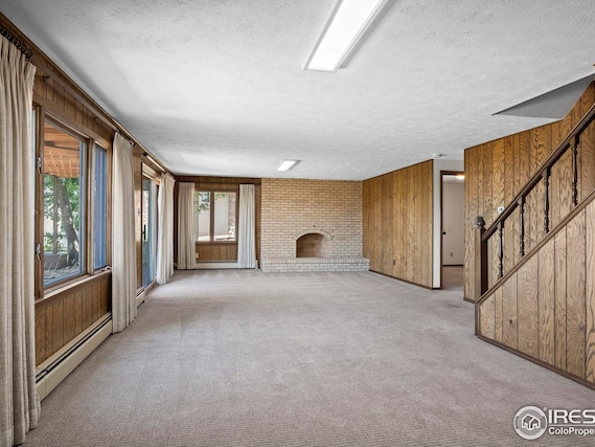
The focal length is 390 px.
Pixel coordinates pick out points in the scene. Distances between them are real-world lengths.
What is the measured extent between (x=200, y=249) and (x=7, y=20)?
8.43 metres

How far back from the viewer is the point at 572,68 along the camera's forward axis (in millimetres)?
2901

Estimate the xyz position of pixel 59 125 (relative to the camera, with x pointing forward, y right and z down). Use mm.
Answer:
(3417, -2049, -846)

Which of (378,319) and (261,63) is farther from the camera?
(378,319)

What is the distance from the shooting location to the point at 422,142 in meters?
5.60

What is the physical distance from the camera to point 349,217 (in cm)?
1072

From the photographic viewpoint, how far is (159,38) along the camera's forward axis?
2.46 metres

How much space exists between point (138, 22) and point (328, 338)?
3.26 meters

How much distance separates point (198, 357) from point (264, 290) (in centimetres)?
351

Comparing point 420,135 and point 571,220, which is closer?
point 571,220

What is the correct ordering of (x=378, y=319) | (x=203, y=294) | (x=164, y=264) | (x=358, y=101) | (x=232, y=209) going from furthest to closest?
(x=232, y=209) > (x=164, y=264) > (x=203, y=294) > (x=378, y=319) > (x=358, y=101)

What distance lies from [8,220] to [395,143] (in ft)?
15.6

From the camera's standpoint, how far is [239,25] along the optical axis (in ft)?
7.55

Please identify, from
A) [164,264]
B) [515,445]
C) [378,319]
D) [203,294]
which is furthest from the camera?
[164,264]

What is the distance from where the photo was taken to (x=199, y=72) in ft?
9.94

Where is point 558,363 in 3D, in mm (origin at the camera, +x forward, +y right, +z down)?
(3151, 2144, 1149)

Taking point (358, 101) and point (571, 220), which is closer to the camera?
point (571, 220)

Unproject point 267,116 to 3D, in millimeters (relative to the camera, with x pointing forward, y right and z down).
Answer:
(4232, -326, -1152)

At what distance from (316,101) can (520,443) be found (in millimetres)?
3034

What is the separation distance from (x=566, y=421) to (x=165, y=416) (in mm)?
2510

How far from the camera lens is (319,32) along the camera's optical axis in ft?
7.69

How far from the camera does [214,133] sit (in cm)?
507

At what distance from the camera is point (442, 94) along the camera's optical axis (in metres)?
3.49
